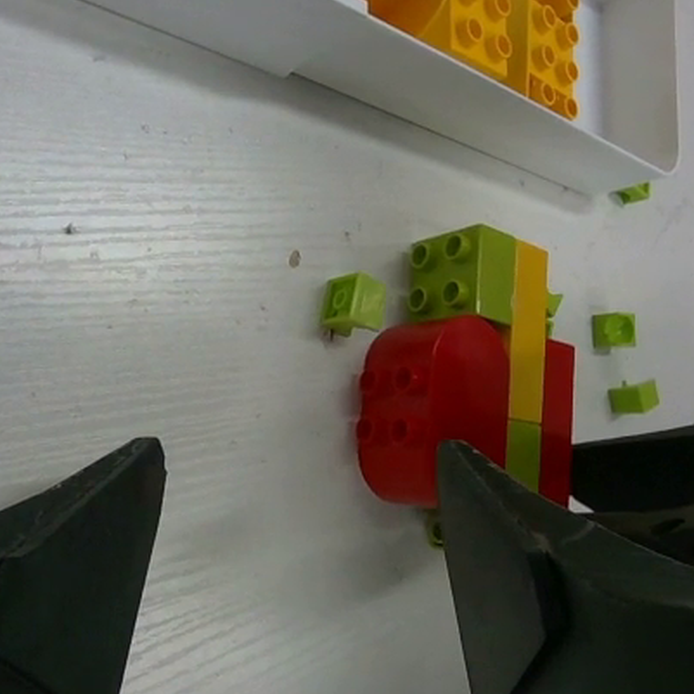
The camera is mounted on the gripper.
Prompt: Reading the image from its right edge, does the green lego at (x=352, y=302) come later than the lime green brick at (x=525, y=435)?
Response: Yes

Prompt: To move the lime green brick at (x=525, y=435) away from the middle of the image, do I slide it right or left?
Response: Right

